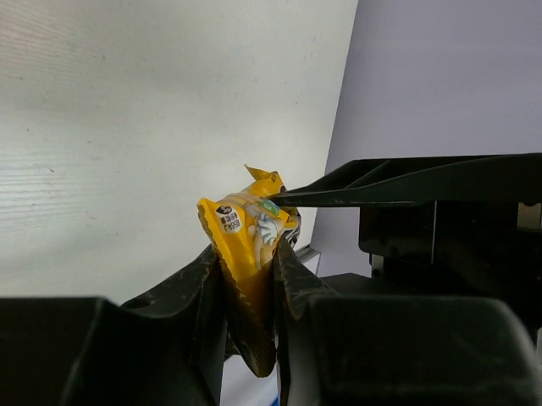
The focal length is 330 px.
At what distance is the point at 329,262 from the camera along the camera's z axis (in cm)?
85.6

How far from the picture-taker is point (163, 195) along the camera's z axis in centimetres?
36.3

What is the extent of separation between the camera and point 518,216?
0.513 ft

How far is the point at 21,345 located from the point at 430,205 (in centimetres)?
19.1

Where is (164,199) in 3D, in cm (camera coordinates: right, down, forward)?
(-11.0, -0.8, 36.6)

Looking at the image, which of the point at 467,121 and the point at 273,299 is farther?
the point at 467,121

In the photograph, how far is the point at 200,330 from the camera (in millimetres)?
86

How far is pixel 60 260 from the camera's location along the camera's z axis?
0.924 feet

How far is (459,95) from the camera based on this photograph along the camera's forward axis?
647 millimetres

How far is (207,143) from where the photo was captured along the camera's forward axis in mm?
401

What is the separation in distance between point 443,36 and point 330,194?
0.665 meters

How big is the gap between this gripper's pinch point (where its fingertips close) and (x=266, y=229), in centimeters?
2.6

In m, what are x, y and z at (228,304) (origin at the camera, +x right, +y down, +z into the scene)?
(-0.013, 0.035, 0.120)

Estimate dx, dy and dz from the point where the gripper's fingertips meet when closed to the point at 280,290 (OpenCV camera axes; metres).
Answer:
(0.010, 0.007, -0.057)

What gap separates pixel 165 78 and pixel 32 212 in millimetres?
169

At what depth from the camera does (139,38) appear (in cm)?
28.8

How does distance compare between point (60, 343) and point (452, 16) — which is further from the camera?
point (452, 16)

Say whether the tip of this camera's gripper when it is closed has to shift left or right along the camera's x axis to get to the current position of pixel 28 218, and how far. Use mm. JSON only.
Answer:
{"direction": "left", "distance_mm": 175}

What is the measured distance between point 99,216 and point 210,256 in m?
0.230

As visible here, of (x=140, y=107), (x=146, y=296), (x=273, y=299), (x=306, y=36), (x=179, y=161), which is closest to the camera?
(x=146, y=296)

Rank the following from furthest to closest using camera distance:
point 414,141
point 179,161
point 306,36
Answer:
point 414,141, point 306,36, point 179,161

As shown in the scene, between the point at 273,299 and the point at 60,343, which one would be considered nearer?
the point at 60,343

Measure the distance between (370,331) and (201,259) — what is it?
0.088 m

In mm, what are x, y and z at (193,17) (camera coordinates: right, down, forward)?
(-72, -190, 332)

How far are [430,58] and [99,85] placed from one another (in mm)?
642

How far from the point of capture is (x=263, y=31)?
1.424ft

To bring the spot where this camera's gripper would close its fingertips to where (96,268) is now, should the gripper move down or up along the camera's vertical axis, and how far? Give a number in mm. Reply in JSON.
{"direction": "down", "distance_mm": 43}
